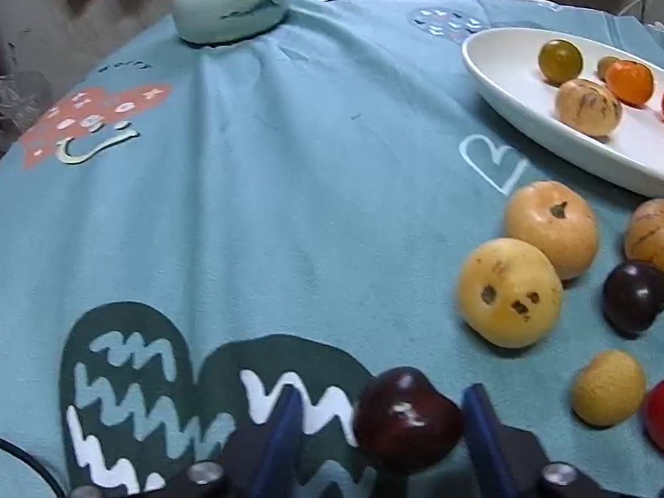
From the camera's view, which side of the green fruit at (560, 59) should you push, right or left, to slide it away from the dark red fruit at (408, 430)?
left
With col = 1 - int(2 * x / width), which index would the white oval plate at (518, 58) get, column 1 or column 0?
column 0
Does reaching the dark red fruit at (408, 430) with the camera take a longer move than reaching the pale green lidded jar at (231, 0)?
no
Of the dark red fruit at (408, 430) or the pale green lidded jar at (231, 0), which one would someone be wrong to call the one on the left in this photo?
the dark red fruit
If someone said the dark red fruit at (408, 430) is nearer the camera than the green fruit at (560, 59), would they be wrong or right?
right
